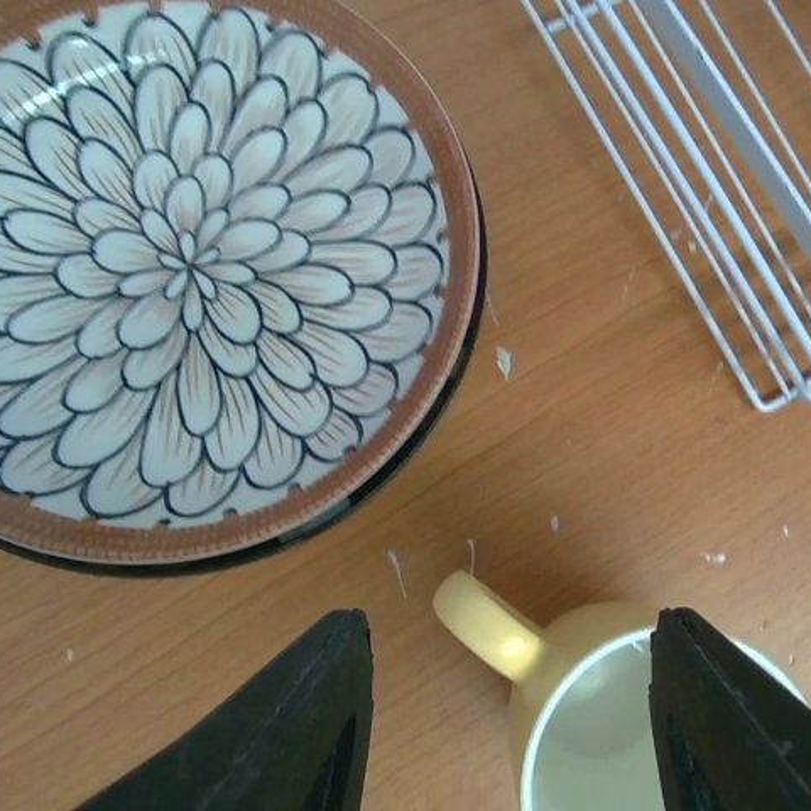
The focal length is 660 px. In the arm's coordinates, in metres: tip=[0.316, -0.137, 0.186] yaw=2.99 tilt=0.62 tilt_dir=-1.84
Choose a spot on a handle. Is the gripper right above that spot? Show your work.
Handle: pixel (492, 629)
Where the gripper would land: (484, 593)
Offset right in the picture ≈ 0.002 m
Offset up in the picture ≈ -0.009 m
Picture right, in the arm's axes = (cos(yaw), sin(yaw)) = (cos(2.99), sin(2.99)) = (-0.989, 0.151)
Picture up, in the arm's axes = (-sin(yaw), cos(yaw)) = (-0.151, -0.989)
Move = offset right * picture right + offset up * picture up = 0.002 * (-0.989, 0.151) + (-0.009) * (-0.151, -0.989) = (-0.001, 0.009) m
New position = tip + move = (0.316, -0.137) + (-0.001, 0.009) = (0.315, -0.128) m
Distance to move = sqrt((-0.001)^2 + 0.009^2) = 0.009 m
Lined up (within 0.02 m)? 0.009 < 0.02, so yes
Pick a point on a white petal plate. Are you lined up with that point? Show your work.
White petal plate: pixel (225, 240)
Where the gripper would land: (484, 593)
Offset right in the picture ≈ -0.092 m
Offset up in the picture ≈ 0.121 m
Picture right, in the arm's axes = (cos(yaw), sin(yaw)) = (cos(2.99), sin(2.99)) = (-0.989, 0.151)
Picture up, in the arm's axes = (-sin(yaw), cos(yaw)) = (-0.151, -0.989)
Move = offset right * picture right + offset up * picture up = -0.092 * (-0.989, 0.151) + 0.121 * (-0.151, -0.989) = (0.073, -0.134) m
New position = tip + move = (0.316, -0.137) + (0.073, -0.134) = (0.389, -0.271) m
Distance to move = sqrt(0.073^2 + (-0.134)^2) = 0.153 m
Lined up (within 0.02 m)? 0.153 >= 0.02, so no
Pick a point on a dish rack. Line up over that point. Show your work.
Dish rack: pixel (766, 114)
Where the gripper would land: (484, 593)
Offset right in the picture ≈ 0.137 m
Offset up in the picture ≈ 0.209 m
Picture right, in the arm's axes = (cos(yaw), sin(yaw)) = (cos(2.99), sin(2.99)) = (-0.989, 0.151)
Picture up, in the arm's axes = (-sin(yaw), cos(yaw)) = (-0.151, -0.989)
Move = offset right * picture right + offset up * picture up = 0.137 * (-0.989, 0.151) + 0.209 * (-0.151, -0.989) = (-0.167, -0.186) m
New position = tip + move = (0.316, -0.137) + (-0.167, -0.186) = (0.149, -0.323) m
Distance to move = sqrt((-0.167)^2 + (-0.186)^2) = 0.250 m
Lined up before moving (within 0.02 m)? 0.250 >= 0.02, so no
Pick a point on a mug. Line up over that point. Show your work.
Mug: pixel (560, 752)
Where the gripper would land: (484, 593)
Offset right in the picture ≈ 0.034 m
Offset up in the picture ≈ -0.069 m
Picture right, in the arm's axes = (cos(yaw), sin(yaw)) = (cos(2.99), sin(2.99)) = (-0.989, 0.151)
Picture up, in the arm's axes = (-sin(yaw), cos(yaw)) = (-0.151, -0.989)
Move = offset right * picture right + offset up * picture up = 0.034 * (-0.989, 0.151) + (-0.069) * (-0.151, -0.989) = (-0.023, 0.073) m
New position = tip + move = (0.316, -0.137) + (-0.023, 0.073) = (0.293, -0.064) m
Distance to move = sqrt((-0.023)^2 + 0.073^2) = 0.077 m
Lined up before moving (within 0.02 m)? 0.077 >= 0.02, so no
